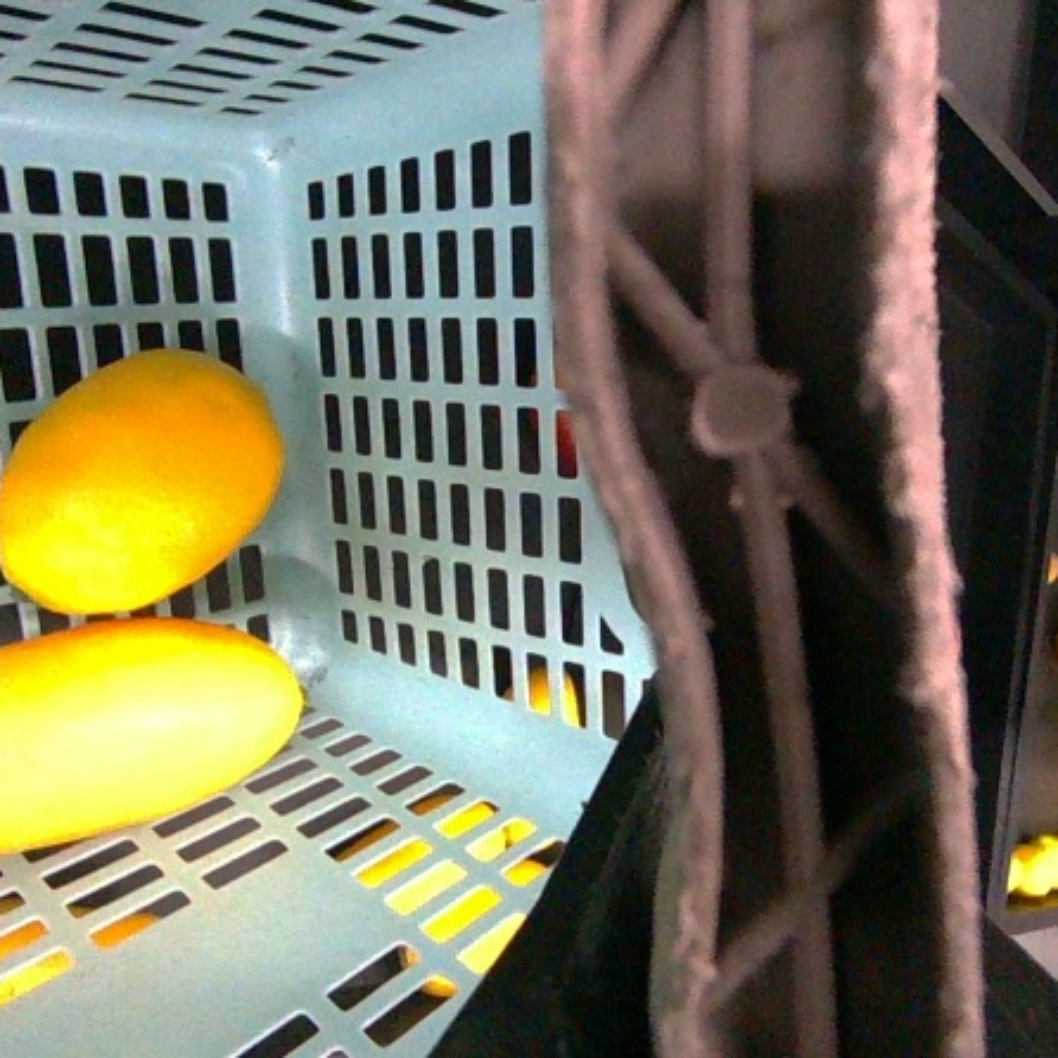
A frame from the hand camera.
Q: For my lab report, what is the width of the lemon located at (134, 477)?
A: 0.084 meters
Q: I want to know how far the lemon located at (134, 477) is from the camera.
A: 0.252 meters
